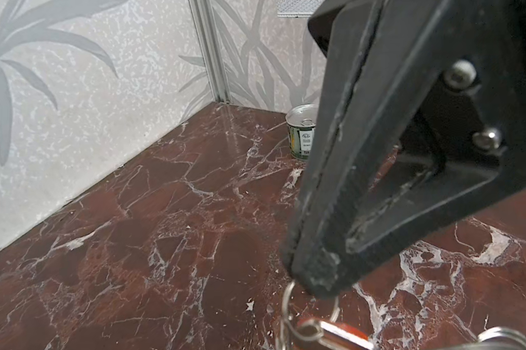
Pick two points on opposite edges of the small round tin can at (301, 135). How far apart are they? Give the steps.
Actual size ~ 8.8 cm
Edge pixels: (301, 105), (301, 159)
Size in pixels = 159 - 105 = 54 px
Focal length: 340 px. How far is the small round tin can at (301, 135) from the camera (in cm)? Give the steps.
Depth = focal length * actual size / size in pixels = 340 * 8.8 / 54 = 55.4 cm
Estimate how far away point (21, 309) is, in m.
0.420
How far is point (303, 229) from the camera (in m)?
0.091
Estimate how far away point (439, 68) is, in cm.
8.2
